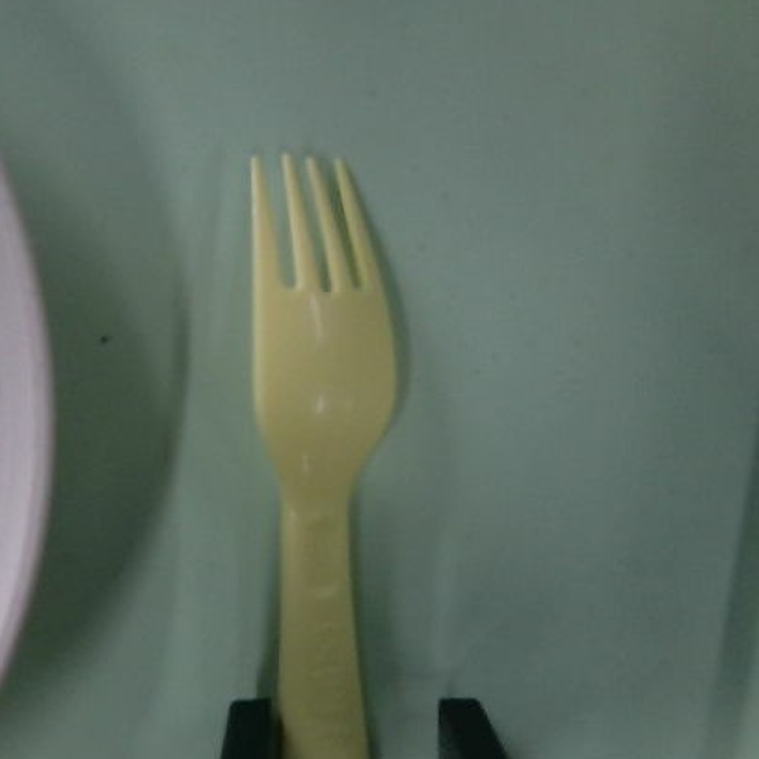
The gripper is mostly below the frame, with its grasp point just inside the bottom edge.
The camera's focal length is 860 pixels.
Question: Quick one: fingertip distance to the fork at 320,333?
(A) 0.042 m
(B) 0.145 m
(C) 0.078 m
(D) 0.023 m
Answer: C

